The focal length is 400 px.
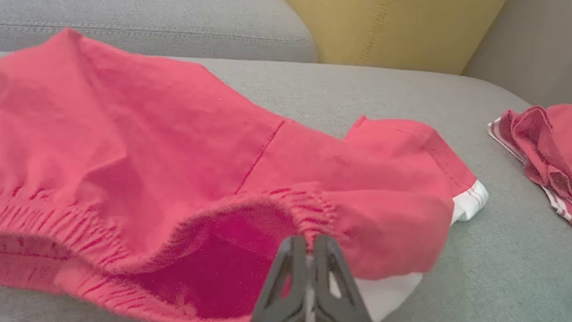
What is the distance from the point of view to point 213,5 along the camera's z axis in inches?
24.52

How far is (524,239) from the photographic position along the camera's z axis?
1.079 ft

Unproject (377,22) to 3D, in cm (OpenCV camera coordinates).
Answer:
(15.2, -22.7, 67.4)

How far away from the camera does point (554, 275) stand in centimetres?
30.7

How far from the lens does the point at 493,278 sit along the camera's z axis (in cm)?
28.0

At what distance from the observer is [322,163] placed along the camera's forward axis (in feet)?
0.746

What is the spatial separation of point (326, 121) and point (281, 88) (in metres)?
0.068

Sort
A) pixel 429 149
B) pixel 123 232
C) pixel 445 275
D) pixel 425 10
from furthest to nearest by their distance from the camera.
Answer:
pixel 425 10, pixel 429 149, pixel 445 275, pixel 123 232

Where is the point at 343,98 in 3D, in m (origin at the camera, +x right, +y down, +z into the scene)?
(0.063, -0.066, 0.433)

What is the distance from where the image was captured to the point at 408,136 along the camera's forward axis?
32.5cm

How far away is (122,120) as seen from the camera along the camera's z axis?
21.2 centimetres

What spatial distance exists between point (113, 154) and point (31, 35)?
15.48 inches

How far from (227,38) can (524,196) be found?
449 millimetres

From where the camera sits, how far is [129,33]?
1.761ft

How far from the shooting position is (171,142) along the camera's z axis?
0.218 metres

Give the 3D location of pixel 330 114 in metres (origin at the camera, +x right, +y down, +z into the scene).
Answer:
(0.044, -0.044, 0.390)

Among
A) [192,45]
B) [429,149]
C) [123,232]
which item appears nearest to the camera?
[123,232]

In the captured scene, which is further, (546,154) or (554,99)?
(554,99)

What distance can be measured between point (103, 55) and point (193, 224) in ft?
0.418

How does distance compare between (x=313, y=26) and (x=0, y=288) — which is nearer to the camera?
(x=0, y=288)

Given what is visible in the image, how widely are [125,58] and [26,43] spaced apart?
0.337 m

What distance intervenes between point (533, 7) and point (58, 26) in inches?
30.59

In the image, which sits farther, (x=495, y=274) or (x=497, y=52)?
(x=497, y=52)
